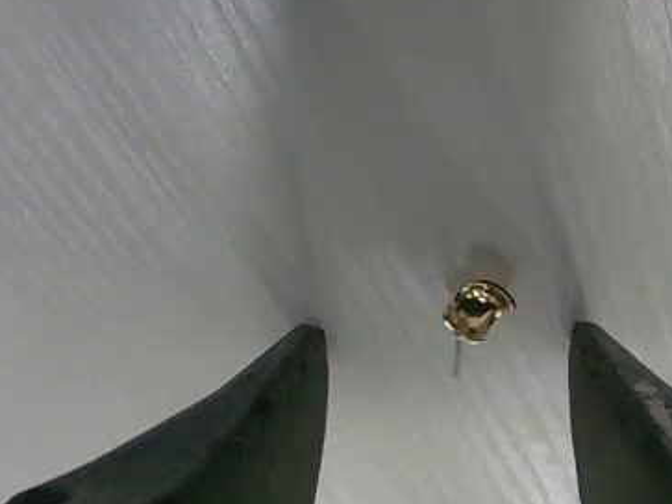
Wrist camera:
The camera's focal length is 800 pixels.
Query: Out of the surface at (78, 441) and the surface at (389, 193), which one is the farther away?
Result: the surface at (78, 441)
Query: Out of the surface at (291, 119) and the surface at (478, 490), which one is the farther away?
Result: the surface at (478, 490)
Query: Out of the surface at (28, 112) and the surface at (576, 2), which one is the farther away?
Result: the surface at (28, 112)
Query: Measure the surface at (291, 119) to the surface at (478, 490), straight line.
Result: 91 mm
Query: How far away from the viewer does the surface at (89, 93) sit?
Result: 133 mm
